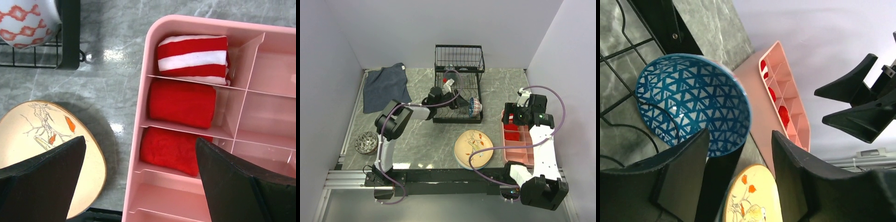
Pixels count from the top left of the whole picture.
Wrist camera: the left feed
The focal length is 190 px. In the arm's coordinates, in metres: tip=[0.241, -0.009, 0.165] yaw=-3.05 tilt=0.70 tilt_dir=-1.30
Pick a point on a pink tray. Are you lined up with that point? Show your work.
Pink tray: pixel (280, 69)
Where the gripper would land, going straight down: (154, 117)
Gap right in the image ≈ 0.167 m
Gap up in the image ≈ 0.061 m
Image right, in the arm's axes = (cos(yaw), sin(yaw)) = (cos(-3.05), sin(-3.05)) = (-0.996, -0.091)
Image up, in the arm's axes = (-sin(yaw), cos(yaw)) = (0.091, -0.996)
Move = gap right × image right + gap up × image up = 0.167 × (-0.996, -0.091) + 0.061 × (0.091, -0.996) = (-0.161, -0.076) m
Goal = tip + move = (0.241, -0.009) + (-0.161, -0.076) = (0.080, -0.085) m
Length of the move = √((-0.161)² + (-0.076)²) = 0.178 m
Lined up (within 0.02 m)? 0.178 ≥ 0.02, so no
